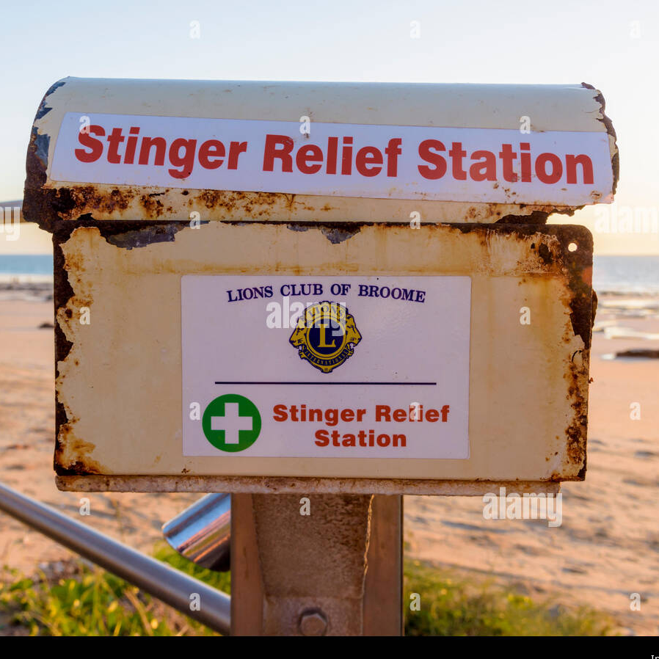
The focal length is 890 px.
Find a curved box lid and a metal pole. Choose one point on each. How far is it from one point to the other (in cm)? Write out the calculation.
Curved box lid: pixel (315, 154), depth ≈ 62.5 cm
Metal pole: pixel (89, 543), depth ≈ 84.6 cm
Offset in the image plane ≈ 38.5 cm
Depth offset = 84.6 - 62.5 = 22.1 cm
Distance = √(offset in the image plane² + depth offset²) = √(38.5² + 22.1²) = 44.4 cm
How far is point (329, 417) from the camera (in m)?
0.61
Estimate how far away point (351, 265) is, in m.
0.60
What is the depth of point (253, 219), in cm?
61.4
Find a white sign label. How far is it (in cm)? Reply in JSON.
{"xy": [333, 158], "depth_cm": 62.3}
